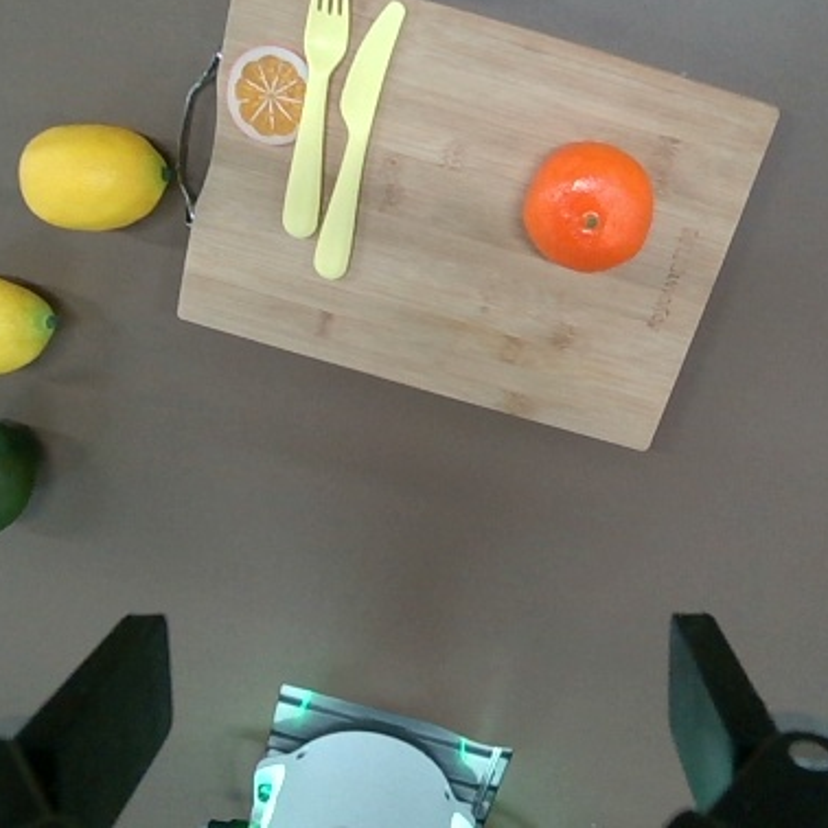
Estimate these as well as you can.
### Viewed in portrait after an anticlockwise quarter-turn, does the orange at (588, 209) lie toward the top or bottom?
top

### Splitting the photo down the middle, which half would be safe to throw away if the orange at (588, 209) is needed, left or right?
left

